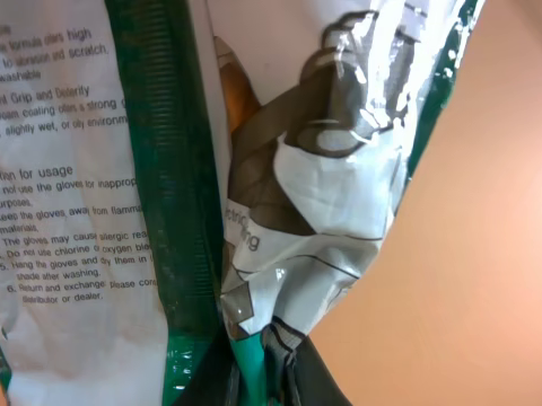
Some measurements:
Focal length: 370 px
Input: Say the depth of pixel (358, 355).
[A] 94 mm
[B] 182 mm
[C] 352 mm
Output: [C] 352 mm
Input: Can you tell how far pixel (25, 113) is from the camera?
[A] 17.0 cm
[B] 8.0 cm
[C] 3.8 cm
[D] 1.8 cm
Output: [B] 8.0 cm
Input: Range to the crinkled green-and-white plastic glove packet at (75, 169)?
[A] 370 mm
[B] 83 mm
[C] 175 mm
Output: [B] 83 mm
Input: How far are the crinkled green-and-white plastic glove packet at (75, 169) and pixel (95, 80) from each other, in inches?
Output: 0.8 in
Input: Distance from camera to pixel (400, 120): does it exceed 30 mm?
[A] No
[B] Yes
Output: [B] Yes
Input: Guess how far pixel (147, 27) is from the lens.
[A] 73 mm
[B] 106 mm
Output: [A] 73 mm
